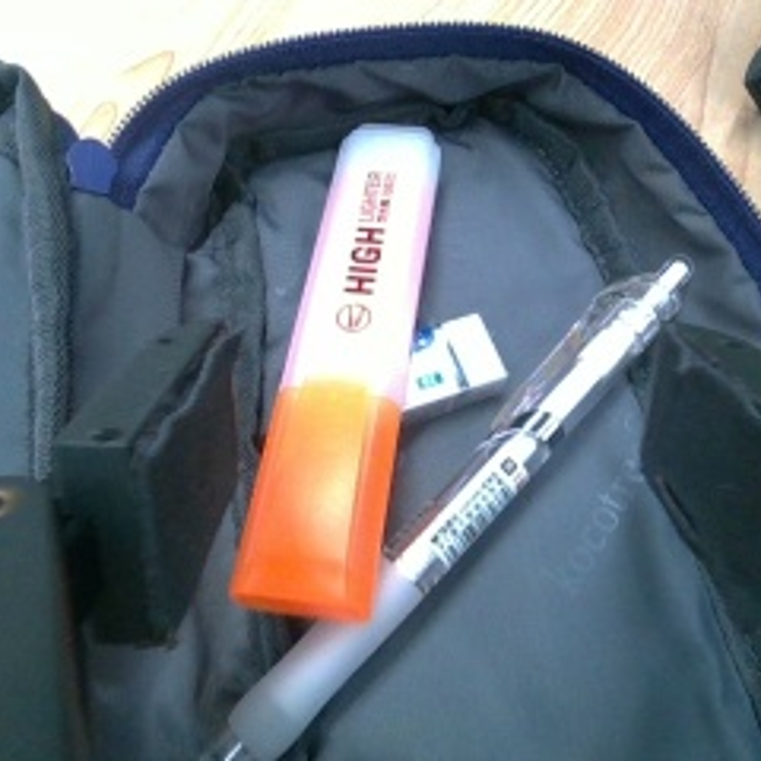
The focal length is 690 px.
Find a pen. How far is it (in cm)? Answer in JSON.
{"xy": [635, 305], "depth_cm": 15.2}
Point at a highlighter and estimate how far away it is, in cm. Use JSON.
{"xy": [309, 556], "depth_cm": 11.6}
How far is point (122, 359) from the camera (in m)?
0.138
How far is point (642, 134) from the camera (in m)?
0.157
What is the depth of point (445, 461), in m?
0.152
